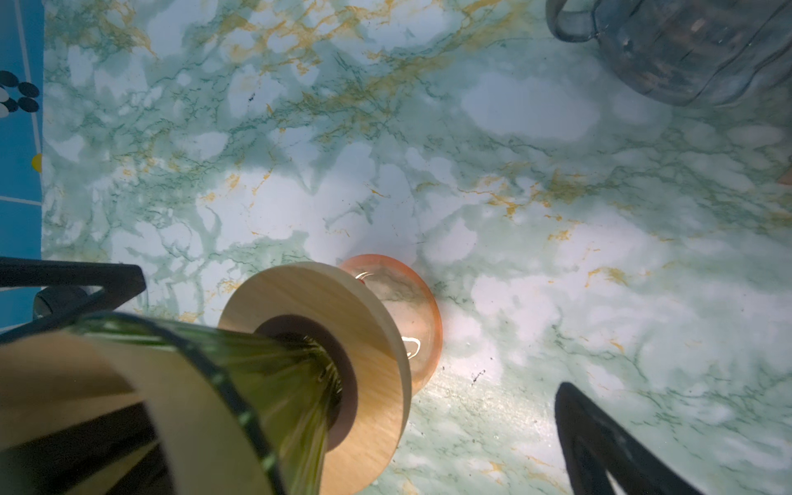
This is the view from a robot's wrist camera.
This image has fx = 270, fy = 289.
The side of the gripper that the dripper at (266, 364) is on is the left.
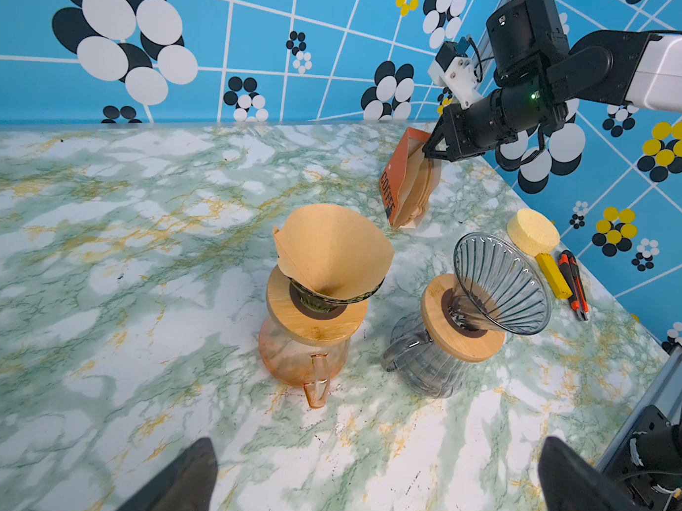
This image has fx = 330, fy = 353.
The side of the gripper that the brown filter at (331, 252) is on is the left.
